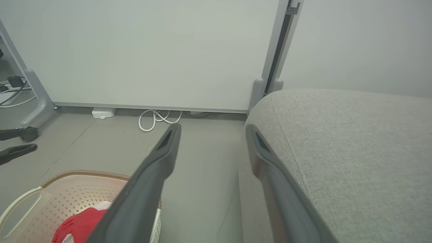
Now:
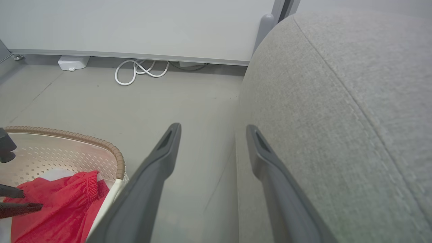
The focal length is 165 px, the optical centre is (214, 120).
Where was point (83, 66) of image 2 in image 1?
[111, 115]
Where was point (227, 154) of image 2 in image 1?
[232, 189]
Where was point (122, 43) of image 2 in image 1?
[146, 99]
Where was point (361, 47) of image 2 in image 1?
[302, 126]
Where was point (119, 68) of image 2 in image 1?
[141, 116]
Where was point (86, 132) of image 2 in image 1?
[117, 172]
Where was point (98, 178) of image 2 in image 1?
hidden
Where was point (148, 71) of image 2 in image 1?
[165, 118]
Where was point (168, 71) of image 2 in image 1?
[182, 118]
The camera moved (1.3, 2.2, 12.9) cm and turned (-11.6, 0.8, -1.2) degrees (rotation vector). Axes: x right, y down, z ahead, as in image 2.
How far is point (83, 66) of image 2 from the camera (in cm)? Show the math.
Match in image 1: (111, 115)
Lens distortion: too large to triangulate
Depth ≈ 64.1 cm
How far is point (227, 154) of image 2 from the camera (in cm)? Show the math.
Match in image 1: (232, 189)
Lens distortion: small
With the camera's turn undone = (232, 189) rotated by (11.6, -0.8, 1.2) degrees = (228, 153)
Shift in x = 228 - 227 = 1 px, too small to triangulate
Depth ≈ 44.9 cm
